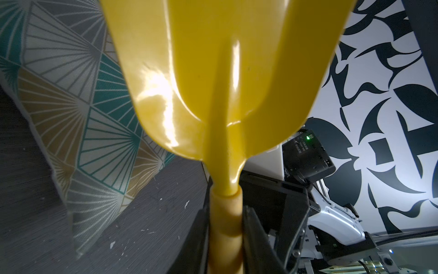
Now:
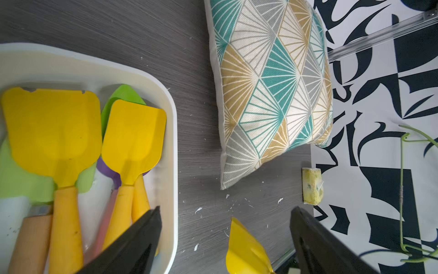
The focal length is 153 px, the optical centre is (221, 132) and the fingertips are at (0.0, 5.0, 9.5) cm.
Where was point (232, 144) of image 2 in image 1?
[75, 197]
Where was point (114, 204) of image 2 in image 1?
out of view
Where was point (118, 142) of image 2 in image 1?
out of view
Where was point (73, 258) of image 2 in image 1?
out of view
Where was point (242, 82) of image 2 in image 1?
[64, 116]
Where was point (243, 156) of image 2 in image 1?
[96, 204]
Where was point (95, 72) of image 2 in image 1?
out of view
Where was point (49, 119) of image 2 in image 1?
out of view
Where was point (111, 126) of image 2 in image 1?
out of view
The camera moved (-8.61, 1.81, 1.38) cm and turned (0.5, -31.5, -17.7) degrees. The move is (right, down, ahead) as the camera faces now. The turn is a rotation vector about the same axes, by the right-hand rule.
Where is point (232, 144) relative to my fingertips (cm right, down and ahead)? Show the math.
Same point in image 1: (75, 197)
Lens distortion: small
Corrected for the turn = (75, 197) rotated by (-0.5, 31.5, 17.7) degrees = (179, 157)
Disparity in x = 179 - 232 = -53 px
Pixels from centre = 179 - 221 = -42 px
Depth = (focal length * move right - pixels from centre * move ahead) / disparity = (153 * (-8.61) - (-42) * 1.38) / (-53) = (-1317.33 - (-57.96)) / (-53) = -1259.37 / (-53) = 23.8 cm
Right of the camera = (x - centre x) * depth / focal length = (232 - 221) * 23.8 / 153 = 1.7 cm
Down from the camera = (y - centre y) * depth / focal length = (144 - 132) * 23.8 / 153 = 1.9 cm
From the fingertips = (right, down, depth) - fingertips = (1.7, 1.9, 23.8) - (0.0, 5.0, 9.5) = (1.7, -3.1, 14.3) cm
Between the fingers? no
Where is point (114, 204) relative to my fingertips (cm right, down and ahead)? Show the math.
Same point in image 1: out of view, so can't triangulate
Depth ≈ 18.8 cm
Right of the camera ≈ -13.2 cm
Down from the camera ≈ 8.2 cm
From the fingertips = (right, down, depth) - fingertips = (-13.2, 8.2, 18.8) - (0.0, 5.0, 9.5) = (-13.2, 3.2, 9.3) cm
Between the fingers? no
